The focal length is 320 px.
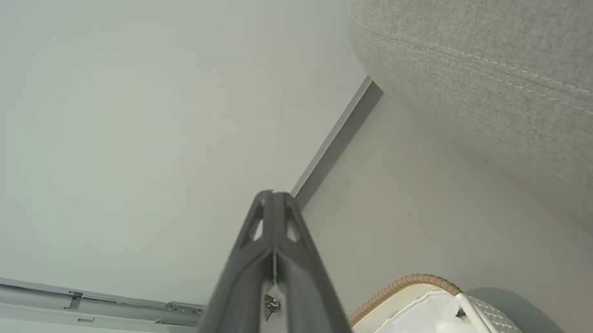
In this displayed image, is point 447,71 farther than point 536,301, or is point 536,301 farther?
point 536,301

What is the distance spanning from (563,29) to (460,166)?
430 mm

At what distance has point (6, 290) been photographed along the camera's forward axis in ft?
2.154

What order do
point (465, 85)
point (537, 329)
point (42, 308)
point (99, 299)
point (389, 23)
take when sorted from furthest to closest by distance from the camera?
point (99, 299), point (42, 308), point (537, 329), point (389, 23), point (465, 85)

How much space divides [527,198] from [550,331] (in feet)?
0.554

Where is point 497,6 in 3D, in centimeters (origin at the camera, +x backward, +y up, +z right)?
(-19.5, 9.4, 11.7)

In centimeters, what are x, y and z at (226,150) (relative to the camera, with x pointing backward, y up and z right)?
(-71.6, 3.7, -16.1)

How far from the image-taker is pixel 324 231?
2.631 feet

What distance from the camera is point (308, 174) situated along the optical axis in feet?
2.697

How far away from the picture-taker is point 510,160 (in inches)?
9.26

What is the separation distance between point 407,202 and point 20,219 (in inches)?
33.13

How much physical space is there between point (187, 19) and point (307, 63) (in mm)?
250

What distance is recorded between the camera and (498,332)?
1.060ft

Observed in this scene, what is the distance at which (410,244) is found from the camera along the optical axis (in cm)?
58.9

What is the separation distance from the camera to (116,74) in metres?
0.571

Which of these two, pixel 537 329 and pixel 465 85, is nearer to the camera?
pixel 465 85

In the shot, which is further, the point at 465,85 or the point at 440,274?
the point at 440,274

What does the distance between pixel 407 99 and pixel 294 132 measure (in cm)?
42.8

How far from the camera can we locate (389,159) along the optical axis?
69.8 cm

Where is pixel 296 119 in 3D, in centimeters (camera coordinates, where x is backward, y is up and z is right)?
(-73.0, 10.6, 0.0)

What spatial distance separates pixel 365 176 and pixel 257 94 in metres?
0.306

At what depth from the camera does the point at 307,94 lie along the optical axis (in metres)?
0.706

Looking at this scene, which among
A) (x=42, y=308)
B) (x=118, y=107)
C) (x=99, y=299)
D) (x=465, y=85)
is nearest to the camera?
(x=465, y=85)
